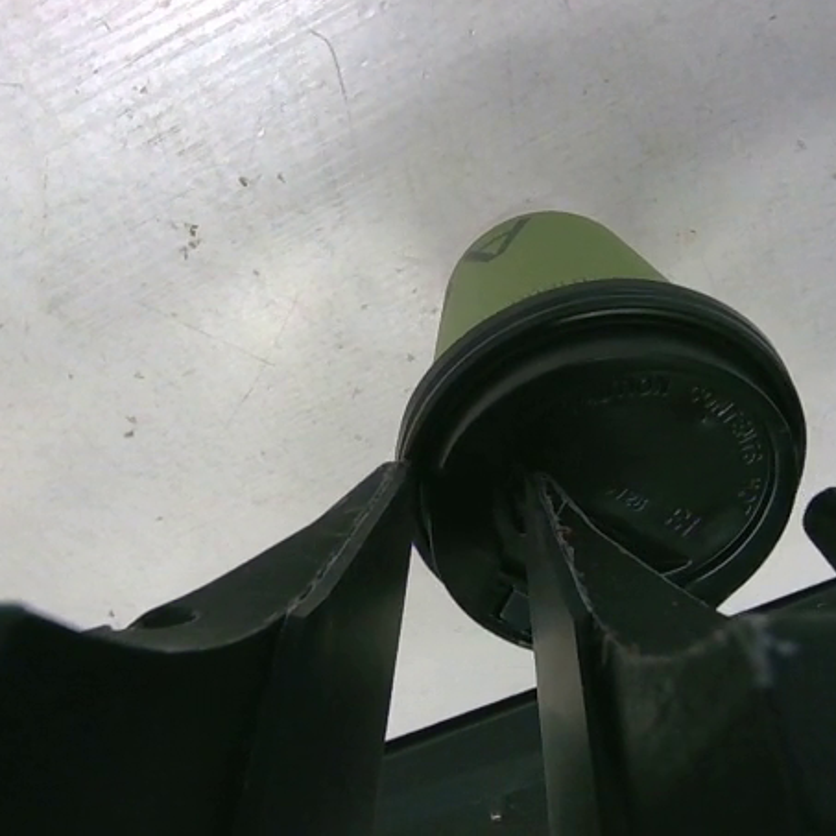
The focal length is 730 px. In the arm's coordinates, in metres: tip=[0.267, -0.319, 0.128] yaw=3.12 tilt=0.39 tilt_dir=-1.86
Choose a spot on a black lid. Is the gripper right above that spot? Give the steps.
Black lid: at (628, 388)
Where the gripper would land: (466, 484)
Error right in the image ≈ 0.031 m
Error up in the image ≈ 0.023 m
Image right, in the arm's axes = (cos(yaw), sin(yaw)) = (cos(3.12), sin(3.12)) = (-1.000, 0.022)
Image up, in the arm's axes = (-sin(yaw), cos(yaw)) = (-0.022, -1.000)
Move = error right · image right + error up · image up = 0.031 · (-1.000, 0.022) + 0.023 · (-0.022, -1.000) = (-0.032, -0.022) m
Goal = tip + move = (0.267, -0.319) + (-0.032, -0.022) = (0.235, -0.341) m
Length of the move = √((-0.032)² + (-0.022)²) = 0.039 m
Lined up (within 0.02 m)? 0.039 ≥ 0.02, so no
